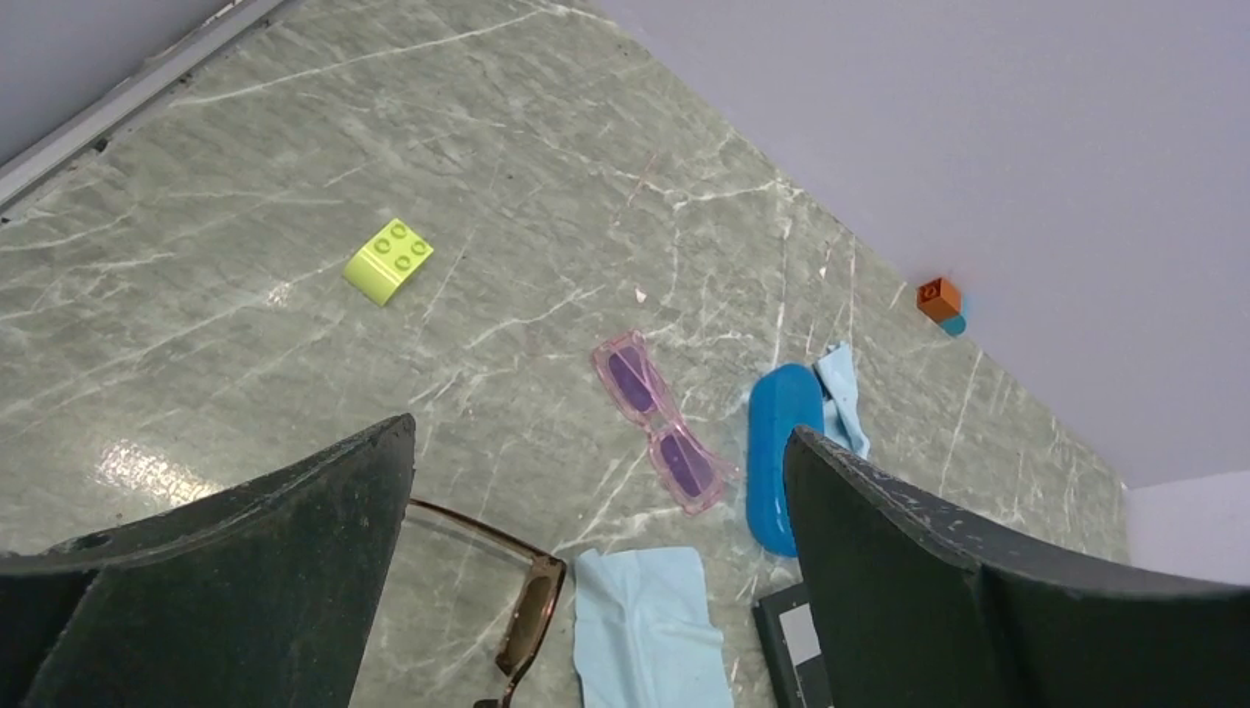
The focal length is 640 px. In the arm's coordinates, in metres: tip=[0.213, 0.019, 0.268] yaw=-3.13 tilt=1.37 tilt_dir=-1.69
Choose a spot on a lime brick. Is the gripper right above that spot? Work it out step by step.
Lime brick: at (391, 263)
Spot straight below the gripper: (354, 561)
Error right in the image ~ -0.015 m (as if seen from straight overhead; perspective puts the point's pixel right of the landing spot)
Error up in the image ~ 0.175 m
Image right, in the arm's axes = (cos(yaw), sin(yaw)) = (cos(-3.13), sin(-3.13)) = (-1.000, -0.012)
Image up, in the arm's axes = (-sin(yaw), cos(yaw)) = (0.012, -1.000)
Move = error right * image right + error up * image up = -0.015 * (-1.000, -0.012) + 0.175 * (0.012, -1.000) = (0.017, -0.175) m
Target = tip + move = (0.213, 0.019) + (0.017, -0.175) = (0.230, -0.156) m
Distance to move = sqrt(0.017**2 + (-0.175)**2) = 0.176 m
Lined up (within 0.02 m)? 0.176 >= 0.02, so no
